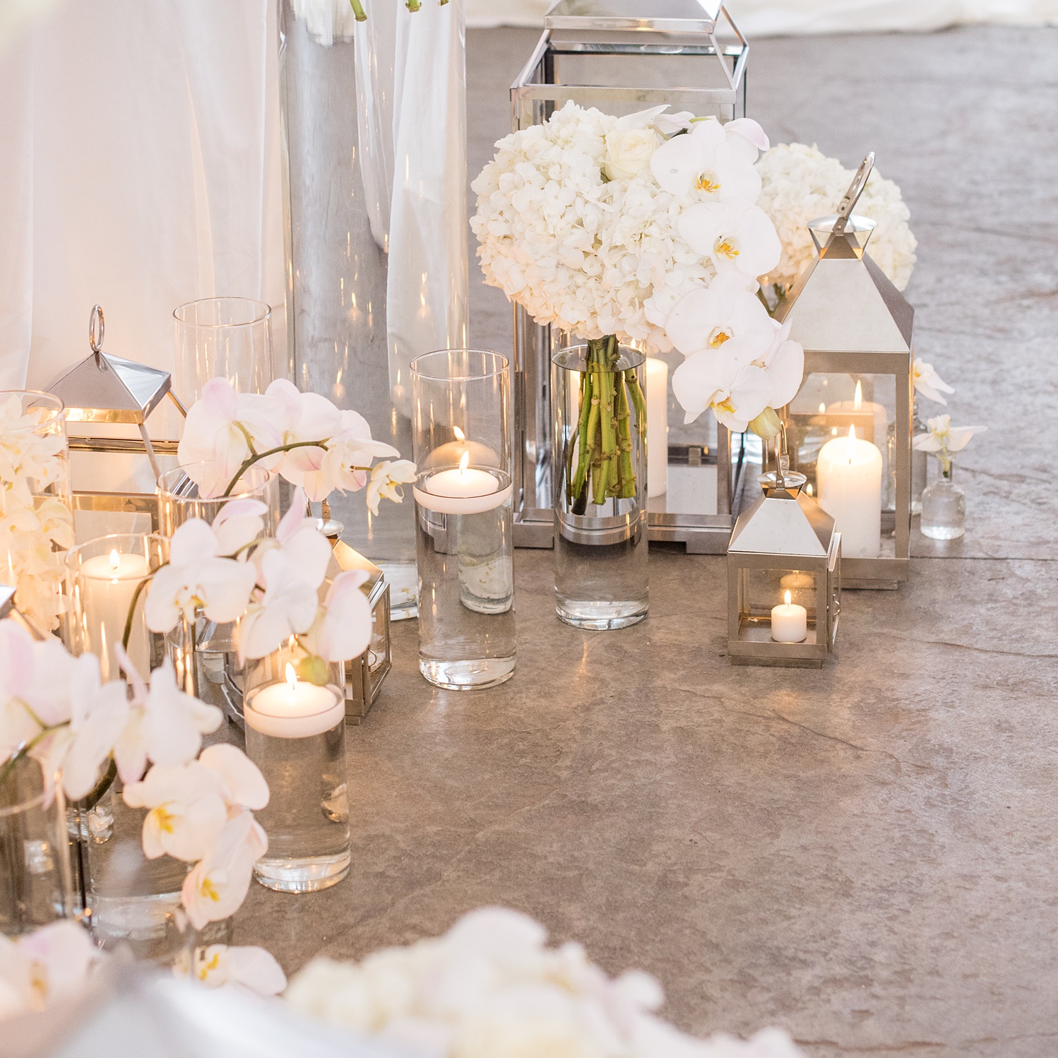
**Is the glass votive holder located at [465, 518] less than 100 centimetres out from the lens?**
Nope

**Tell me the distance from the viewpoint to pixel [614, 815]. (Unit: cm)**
~167 centimetres

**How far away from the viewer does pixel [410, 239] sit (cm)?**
~194 centimetres

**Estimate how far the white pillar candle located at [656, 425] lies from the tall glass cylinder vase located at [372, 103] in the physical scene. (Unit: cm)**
~32 centimetres

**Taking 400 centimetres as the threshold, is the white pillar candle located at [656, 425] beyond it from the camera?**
Nope

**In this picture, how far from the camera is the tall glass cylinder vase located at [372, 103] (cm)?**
~189 centimetres

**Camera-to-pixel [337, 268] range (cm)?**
~191 centimetres

